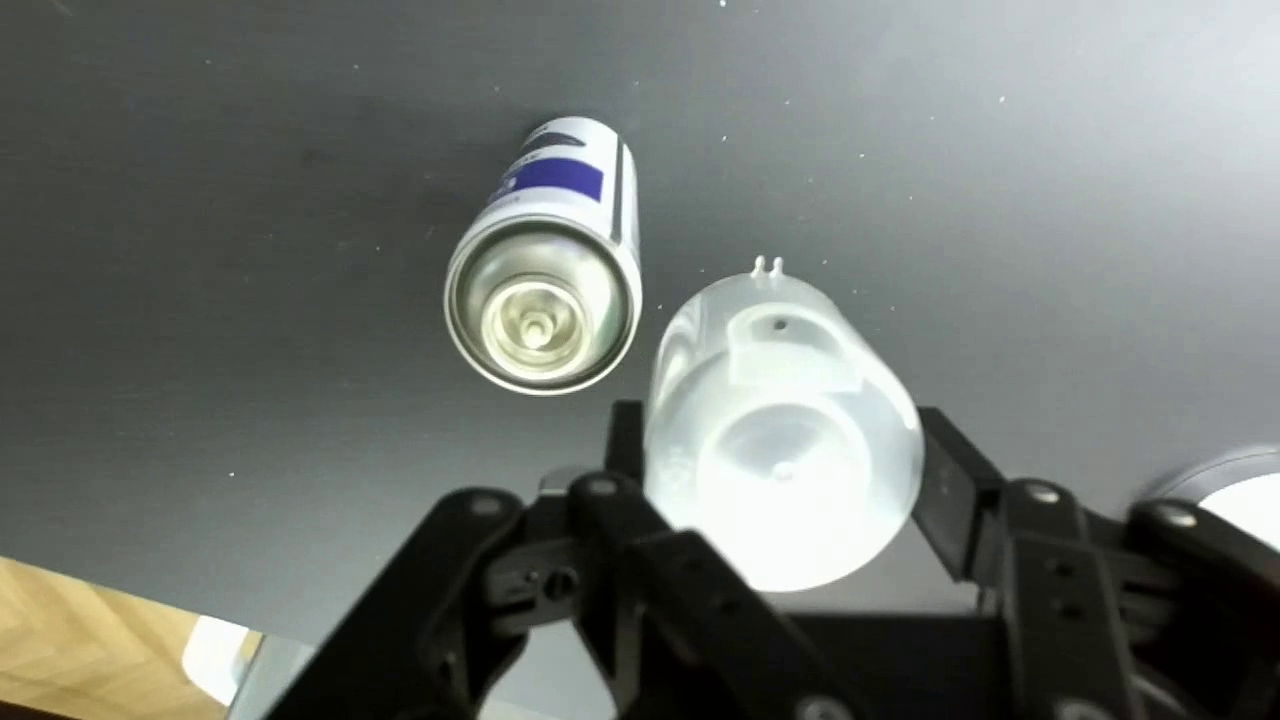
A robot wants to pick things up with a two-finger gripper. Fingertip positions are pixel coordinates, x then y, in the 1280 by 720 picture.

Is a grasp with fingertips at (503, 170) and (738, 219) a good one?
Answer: No

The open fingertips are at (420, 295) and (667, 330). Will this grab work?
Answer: Yes

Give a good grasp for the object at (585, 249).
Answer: [[424, 247], [669, 310]]

